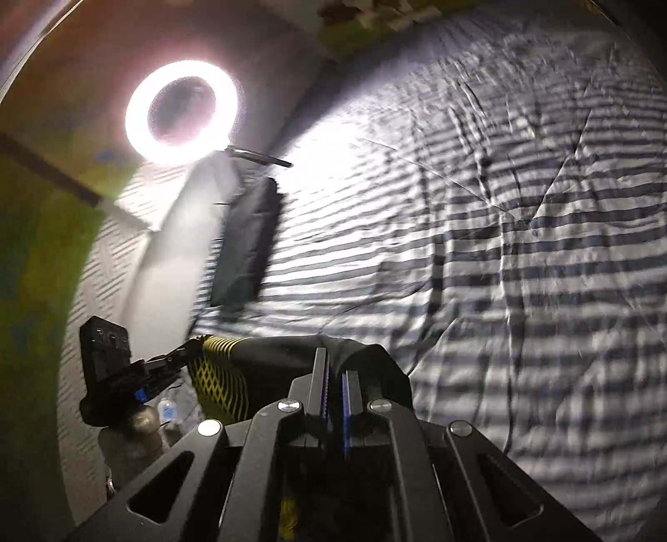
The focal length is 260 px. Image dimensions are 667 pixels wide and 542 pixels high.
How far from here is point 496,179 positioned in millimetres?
200

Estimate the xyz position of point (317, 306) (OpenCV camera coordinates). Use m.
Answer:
(-0.021, 0.025, 0.317)

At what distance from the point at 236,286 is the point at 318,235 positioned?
0.560 ft

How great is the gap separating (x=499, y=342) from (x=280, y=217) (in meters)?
0.436

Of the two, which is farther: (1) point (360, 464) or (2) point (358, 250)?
(2) point (358, 250)

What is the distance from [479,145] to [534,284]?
0.579 ft

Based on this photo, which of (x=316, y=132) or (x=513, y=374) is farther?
(x=316, y=132)

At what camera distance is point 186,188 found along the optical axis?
657mm

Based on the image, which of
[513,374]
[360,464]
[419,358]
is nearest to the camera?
[360,464]

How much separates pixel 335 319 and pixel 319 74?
1401mm

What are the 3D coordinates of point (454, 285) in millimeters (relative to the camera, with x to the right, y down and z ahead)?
(101, 0, 199)

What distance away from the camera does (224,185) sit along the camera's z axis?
0.754 metres

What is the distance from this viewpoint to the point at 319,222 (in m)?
0.394

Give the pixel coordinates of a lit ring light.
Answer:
(181, 111)

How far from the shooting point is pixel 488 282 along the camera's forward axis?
17.9cm

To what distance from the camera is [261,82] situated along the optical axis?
876 mm

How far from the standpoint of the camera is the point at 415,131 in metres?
0.315

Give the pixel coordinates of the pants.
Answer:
(284, 359)

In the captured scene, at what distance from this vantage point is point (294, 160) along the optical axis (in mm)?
617
